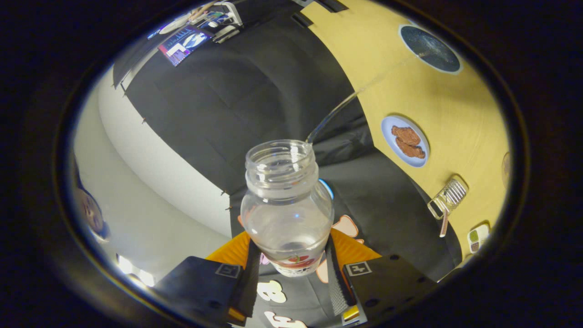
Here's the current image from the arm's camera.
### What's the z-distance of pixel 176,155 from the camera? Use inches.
The depth is 51.3 in.

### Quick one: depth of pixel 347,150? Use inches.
Roughly 33.5 in from the viewpoint.

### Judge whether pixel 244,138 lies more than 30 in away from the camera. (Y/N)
Y

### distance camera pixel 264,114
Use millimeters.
About 1024 mm from the camera.

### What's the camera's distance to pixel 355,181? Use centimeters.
Close to 71.4 cm.

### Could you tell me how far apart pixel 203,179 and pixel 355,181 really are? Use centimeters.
About 162.8 cm.

